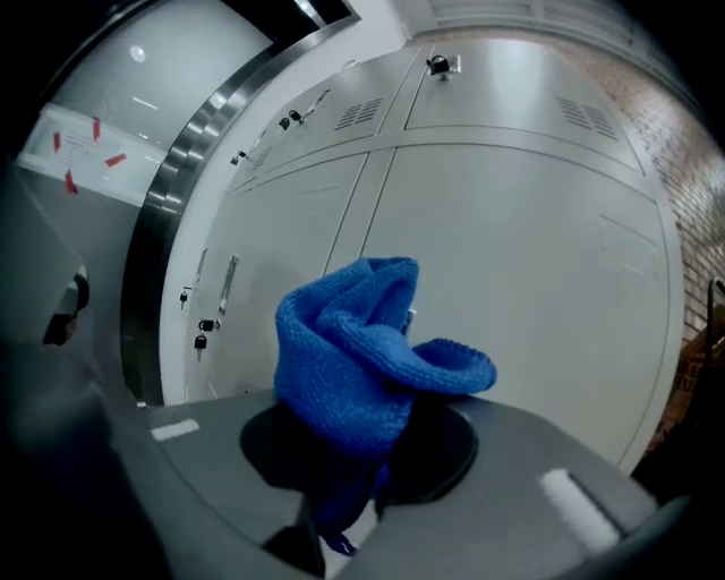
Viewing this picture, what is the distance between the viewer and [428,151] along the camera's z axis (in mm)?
122

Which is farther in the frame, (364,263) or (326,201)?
(326,201)

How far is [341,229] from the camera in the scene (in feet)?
0.489

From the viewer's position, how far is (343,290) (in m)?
0.072

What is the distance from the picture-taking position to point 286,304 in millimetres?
64

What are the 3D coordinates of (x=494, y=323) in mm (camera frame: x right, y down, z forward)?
(75, 19, 84)

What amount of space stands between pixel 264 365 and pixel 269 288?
9.0 centimetres

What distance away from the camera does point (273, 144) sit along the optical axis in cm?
31.5

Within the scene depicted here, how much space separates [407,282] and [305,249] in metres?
0.127

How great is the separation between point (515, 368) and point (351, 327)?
9.6 cm

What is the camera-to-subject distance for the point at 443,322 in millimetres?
98

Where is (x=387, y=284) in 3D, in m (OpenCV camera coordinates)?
(0.010, -0.002, 0.072)

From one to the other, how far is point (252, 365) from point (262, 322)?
0.061 meters

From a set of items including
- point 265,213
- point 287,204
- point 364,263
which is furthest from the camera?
point 265,213

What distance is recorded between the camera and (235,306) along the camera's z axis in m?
0.229

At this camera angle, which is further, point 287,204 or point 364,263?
point 287,204

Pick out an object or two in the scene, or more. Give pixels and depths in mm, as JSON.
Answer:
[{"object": "cloth", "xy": [363, 351], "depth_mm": 57}]

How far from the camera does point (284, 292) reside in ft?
0.560
